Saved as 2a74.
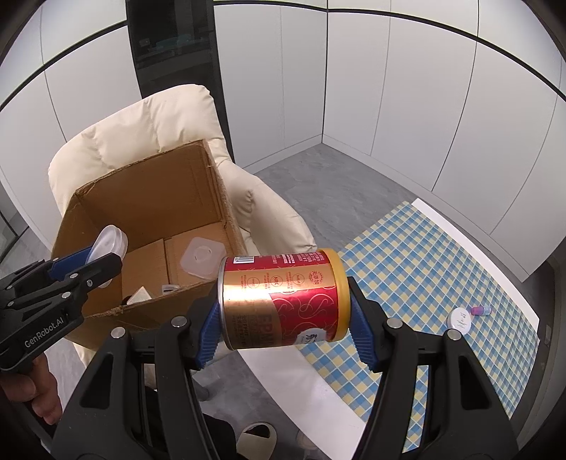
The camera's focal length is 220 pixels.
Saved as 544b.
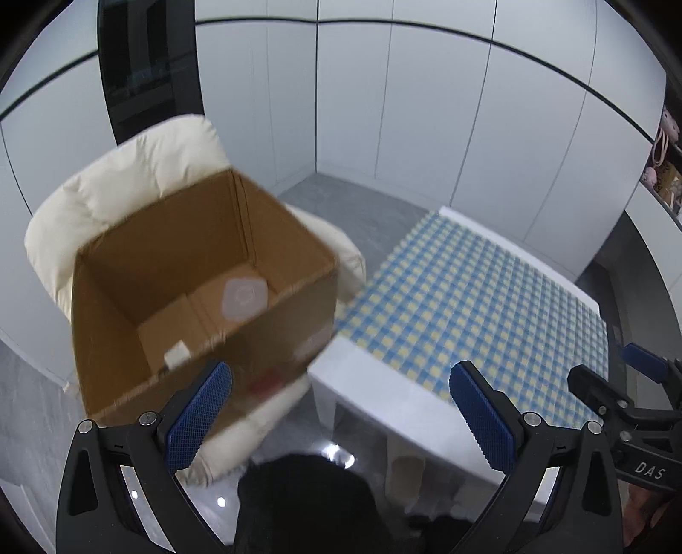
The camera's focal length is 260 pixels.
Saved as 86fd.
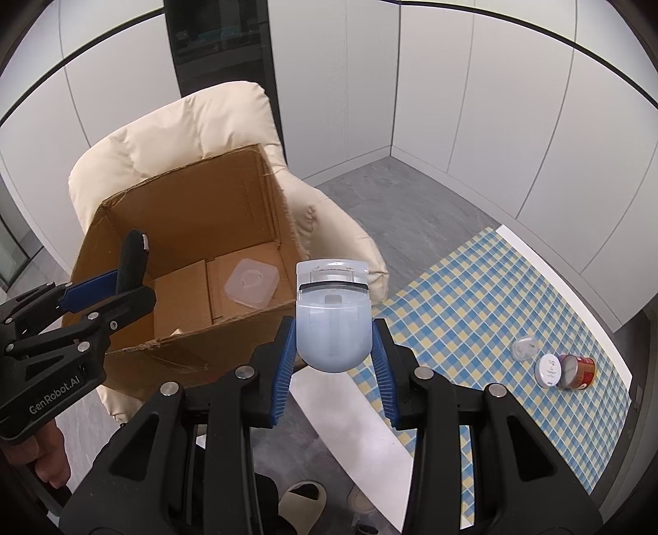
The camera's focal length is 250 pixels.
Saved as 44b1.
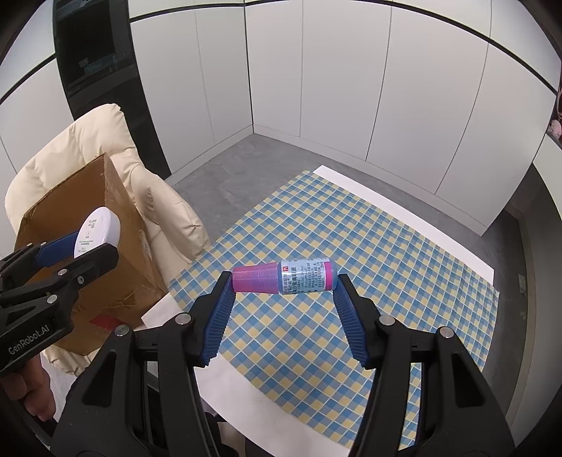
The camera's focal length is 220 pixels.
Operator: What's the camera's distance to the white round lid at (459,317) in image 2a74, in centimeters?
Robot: Around 27.1 centimeters.
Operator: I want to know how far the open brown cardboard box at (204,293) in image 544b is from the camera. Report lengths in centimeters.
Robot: Around 47.0 centimeters.
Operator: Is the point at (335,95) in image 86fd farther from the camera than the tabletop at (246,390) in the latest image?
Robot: Yes.
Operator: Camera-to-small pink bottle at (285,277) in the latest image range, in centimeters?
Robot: Around 10.9 centimeters.
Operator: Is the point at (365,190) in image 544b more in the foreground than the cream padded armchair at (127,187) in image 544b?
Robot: No.
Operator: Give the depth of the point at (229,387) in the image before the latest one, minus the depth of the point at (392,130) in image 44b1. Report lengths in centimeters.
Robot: -90.5 centimeters.
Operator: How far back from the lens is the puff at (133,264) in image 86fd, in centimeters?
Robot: Around 12.0 centimeters.
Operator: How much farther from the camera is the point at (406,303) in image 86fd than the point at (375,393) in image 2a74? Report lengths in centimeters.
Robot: 14.2 centimeters.
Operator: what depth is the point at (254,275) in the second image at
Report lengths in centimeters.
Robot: Around 51.1 centimeters.
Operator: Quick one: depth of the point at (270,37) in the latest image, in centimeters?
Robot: Around 95.6 centimeters.
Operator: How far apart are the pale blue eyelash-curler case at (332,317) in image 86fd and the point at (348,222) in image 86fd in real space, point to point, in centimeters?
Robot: Around 27.9 centimeters.
